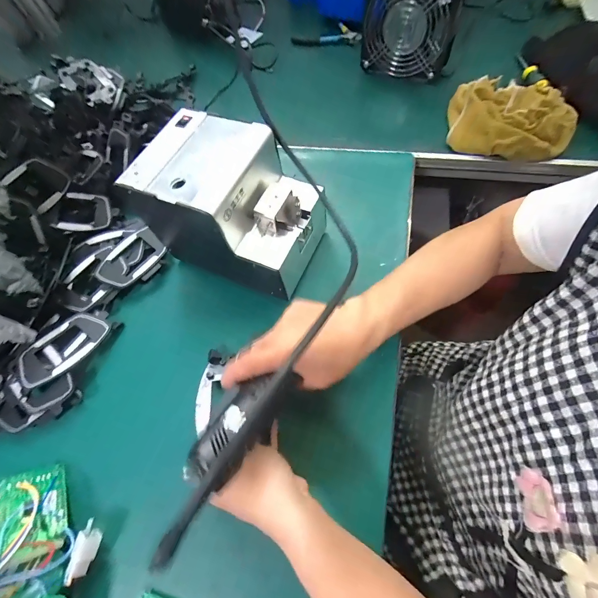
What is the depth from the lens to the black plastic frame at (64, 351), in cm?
37.1
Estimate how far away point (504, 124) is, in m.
0.42
